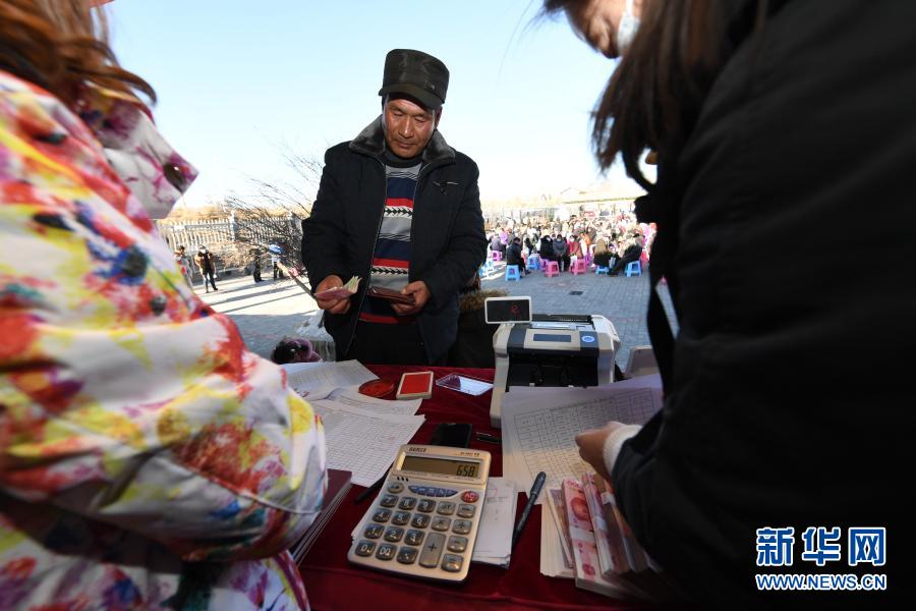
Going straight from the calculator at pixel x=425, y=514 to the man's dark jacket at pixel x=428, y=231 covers 805mm.
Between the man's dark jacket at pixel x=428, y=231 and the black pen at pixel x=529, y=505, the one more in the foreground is the black pen.
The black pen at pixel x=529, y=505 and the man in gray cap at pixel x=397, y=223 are 848mm apart.
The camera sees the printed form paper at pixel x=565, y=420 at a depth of 787mm.
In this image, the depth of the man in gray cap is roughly 1318mm.
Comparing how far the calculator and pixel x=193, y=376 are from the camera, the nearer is pixel x=193, y=376.
